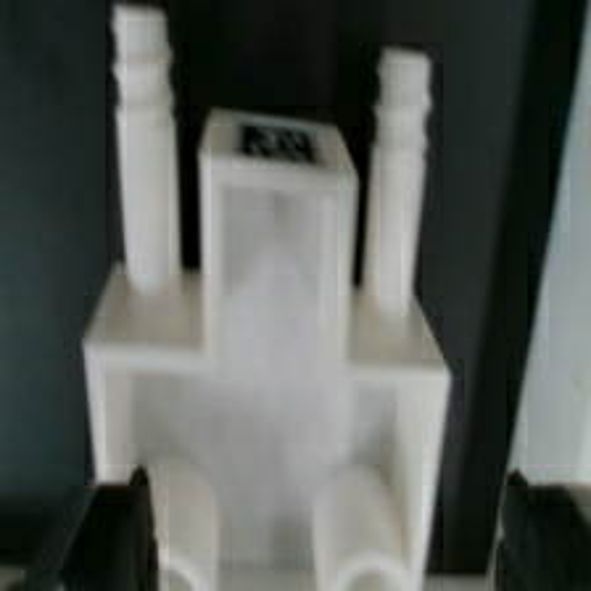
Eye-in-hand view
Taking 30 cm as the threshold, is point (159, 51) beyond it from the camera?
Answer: No.
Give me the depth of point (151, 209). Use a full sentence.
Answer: The range from the camera to point (151, 209) is 12.7 cm.
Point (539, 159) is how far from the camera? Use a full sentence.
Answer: Point (539, 159) lies at roughly 14.6 cm from the camera.
